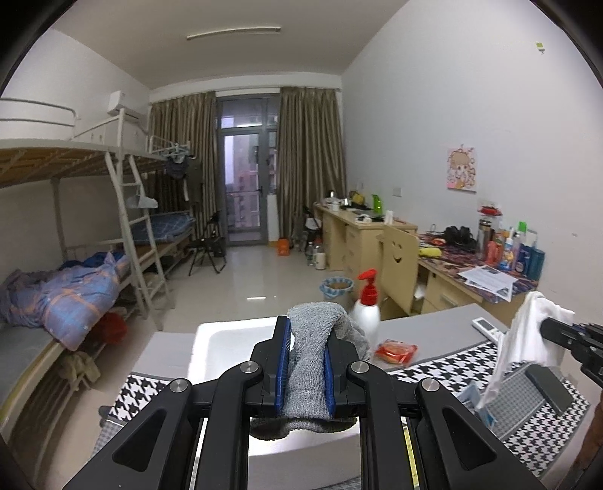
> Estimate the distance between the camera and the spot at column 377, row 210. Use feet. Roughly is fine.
8
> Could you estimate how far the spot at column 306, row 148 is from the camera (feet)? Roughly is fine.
11
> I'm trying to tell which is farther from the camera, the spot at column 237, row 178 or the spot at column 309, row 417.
spot at column 237, row 178
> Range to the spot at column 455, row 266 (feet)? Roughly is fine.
3
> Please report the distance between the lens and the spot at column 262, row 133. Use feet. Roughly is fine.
11
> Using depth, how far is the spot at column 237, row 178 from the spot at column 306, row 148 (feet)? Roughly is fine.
4
